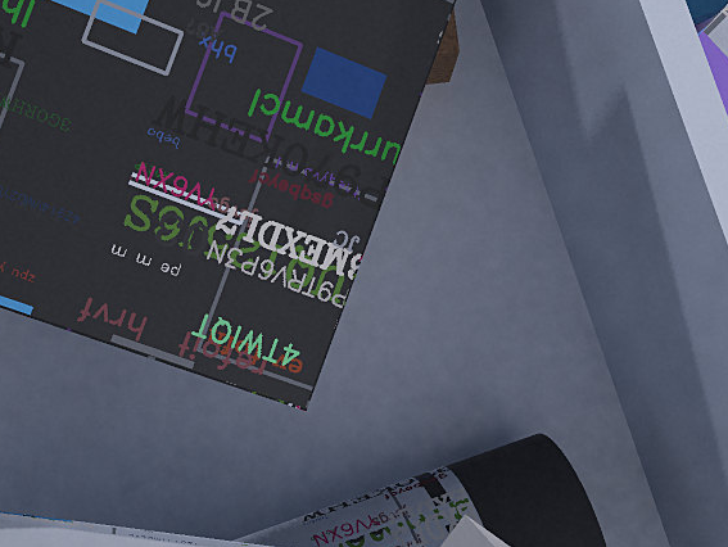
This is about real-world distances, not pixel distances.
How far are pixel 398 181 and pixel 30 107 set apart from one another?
246 millimetres

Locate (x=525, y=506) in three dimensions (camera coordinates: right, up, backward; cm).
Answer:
(5.8, -8.4, -52.5)

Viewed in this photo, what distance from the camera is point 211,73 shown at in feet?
1.316

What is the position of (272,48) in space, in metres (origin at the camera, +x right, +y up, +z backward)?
(-0.026, 0.063, -0.405)

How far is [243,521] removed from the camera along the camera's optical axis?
1.953ft

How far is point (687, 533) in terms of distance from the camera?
557 millimetres

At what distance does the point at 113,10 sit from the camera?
1.291 ft

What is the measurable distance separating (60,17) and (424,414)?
26.9 centimetres

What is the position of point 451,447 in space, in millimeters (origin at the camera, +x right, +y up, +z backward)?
(36, -72, -600)

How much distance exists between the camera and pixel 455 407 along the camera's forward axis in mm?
602

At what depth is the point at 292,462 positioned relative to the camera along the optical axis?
598 millimetres

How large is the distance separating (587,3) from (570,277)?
179 mm

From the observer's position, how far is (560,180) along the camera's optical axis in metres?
0.579

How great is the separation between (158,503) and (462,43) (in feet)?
0.761

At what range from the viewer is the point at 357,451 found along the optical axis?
0.599 metres

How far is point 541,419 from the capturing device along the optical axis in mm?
602
